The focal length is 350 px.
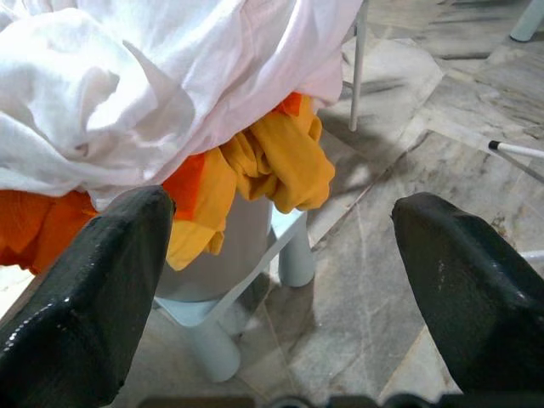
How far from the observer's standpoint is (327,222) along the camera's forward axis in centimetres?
93.1

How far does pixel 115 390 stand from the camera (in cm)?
7.0

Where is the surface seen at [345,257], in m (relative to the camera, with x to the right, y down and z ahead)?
(0.186, 0.135, 0.868)

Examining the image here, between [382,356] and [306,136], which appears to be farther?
[382,356]

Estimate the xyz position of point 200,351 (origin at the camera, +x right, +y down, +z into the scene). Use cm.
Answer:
(-12.4, 25.8, 60.2)

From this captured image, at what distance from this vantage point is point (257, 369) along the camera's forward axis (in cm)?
72.1

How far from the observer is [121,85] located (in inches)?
6.59

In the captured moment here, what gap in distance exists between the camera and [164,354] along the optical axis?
0.743 m

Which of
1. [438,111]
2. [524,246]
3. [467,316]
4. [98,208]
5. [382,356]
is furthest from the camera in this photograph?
[438,111]

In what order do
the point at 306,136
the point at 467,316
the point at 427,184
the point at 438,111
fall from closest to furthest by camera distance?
the point at 467,316, the point at 306,136, the point at 427,184, the point at 438,111

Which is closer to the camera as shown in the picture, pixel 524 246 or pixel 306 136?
pixel 306 136

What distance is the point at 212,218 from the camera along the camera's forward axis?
242 mm

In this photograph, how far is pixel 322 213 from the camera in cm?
94.7

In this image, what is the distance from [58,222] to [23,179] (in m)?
0.079

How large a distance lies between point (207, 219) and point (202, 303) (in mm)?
311

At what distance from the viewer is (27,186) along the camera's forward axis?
17.5cm

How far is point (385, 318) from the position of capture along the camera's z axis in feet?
2.538

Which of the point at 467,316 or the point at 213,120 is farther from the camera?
the point at 213,120

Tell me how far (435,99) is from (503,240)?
133.0cm

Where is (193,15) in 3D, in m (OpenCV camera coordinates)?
(-0.037, -0.089, 0.163)

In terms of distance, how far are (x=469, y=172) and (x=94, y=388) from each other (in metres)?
1.153

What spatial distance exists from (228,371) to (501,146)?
100.6 centimetres
